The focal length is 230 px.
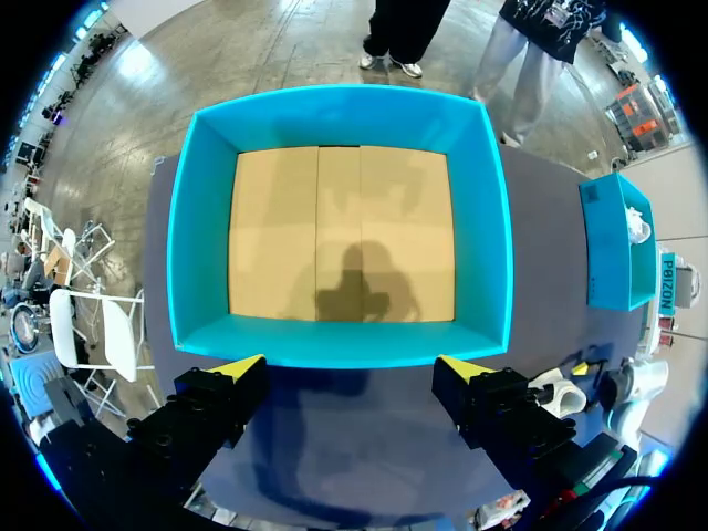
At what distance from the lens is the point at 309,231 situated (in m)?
0.337

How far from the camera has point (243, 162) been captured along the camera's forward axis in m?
0.334

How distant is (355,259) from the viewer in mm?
338

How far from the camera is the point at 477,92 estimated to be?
934 millimetres

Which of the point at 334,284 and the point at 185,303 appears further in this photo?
the point at 334,284

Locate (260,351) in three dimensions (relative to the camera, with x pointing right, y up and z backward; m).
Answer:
(-0.093, -0.081, -0.215)

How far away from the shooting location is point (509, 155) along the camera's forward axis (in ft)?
1.137

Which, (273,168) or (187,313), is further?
(273,168)

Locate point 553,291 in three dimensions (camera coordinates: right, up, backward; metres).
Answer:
(0.412, -0.042, -0.346)

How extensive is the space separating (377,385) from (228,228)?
34.8 centimetres

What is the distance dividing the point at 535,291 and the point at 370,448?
43.1 centimetres

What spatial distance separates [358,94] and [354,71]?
1438 mm

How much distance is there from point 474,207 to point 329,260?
0.216 meters

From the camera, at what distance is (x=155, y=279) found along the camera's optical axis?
1.116ft

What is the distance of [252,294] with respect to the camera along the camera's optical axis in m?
0.336

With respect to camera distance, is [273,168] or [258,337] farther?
[273,168]

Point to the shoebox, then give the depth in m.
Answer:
[200,245], 0.259 m

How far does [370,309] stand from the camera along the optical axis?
33.8cm
